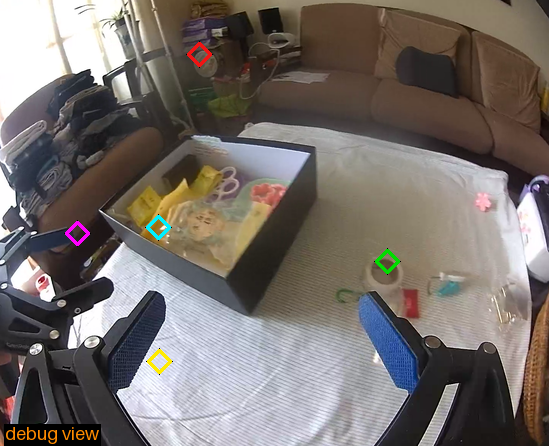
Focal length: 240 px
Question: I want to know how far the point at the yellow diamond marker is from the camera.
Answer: Approximately 27.3 centimeters.

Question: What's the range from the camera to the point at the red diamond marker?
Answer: Roughly 142.2 centimeters.

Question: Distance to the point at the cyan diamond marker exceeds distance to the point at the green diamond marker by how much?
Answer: 4.9 centimeters behind.

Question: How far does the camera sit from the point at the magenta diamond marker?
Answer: The depth is 66.7 centimeters.

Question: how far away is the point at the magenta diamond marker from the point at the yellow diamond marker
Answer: roughly 72.8 centimeters

